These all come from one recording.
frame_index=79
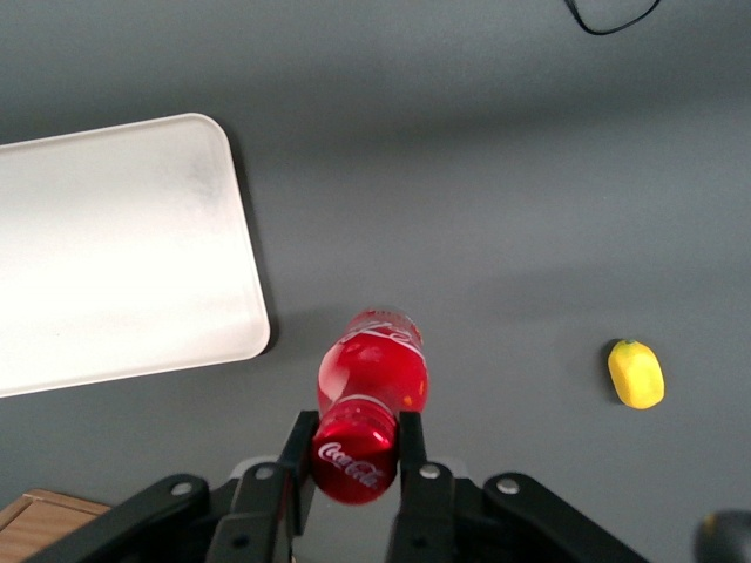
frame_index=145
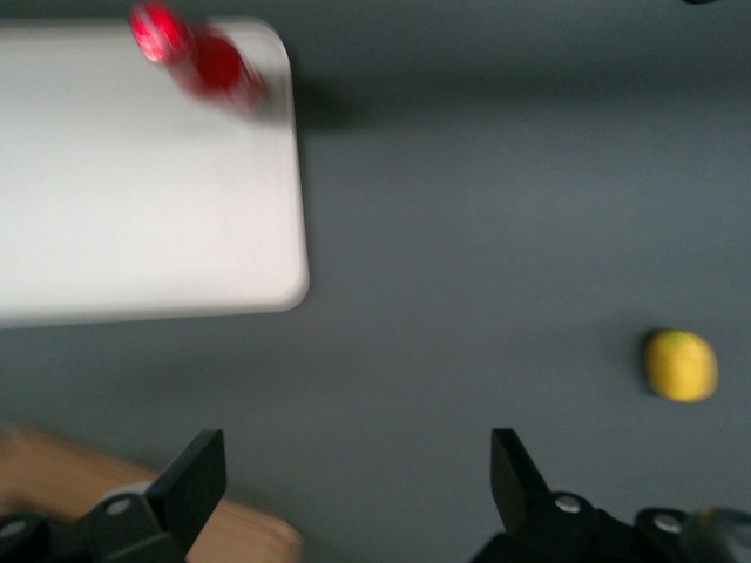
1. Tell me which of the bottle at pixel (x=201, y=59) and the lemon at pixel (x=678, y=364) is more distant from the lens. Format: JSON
{"value": "lemon"}
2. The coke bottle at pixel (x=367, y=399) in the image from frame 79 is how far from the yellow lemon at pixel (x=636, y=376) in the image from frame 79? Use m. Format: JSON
{"value_m": 0.437}
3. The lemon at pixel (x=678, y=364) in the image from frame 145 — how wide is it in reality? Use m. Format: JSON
{"value_m": 0.090}
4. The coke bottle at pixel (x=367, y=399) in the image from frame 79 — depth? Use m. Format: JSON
{"value_m": 0.142}
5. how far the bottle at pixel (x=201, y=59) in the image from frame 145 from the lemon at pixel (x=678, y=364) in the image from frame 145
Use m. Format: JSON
{"value_m": 0.509}
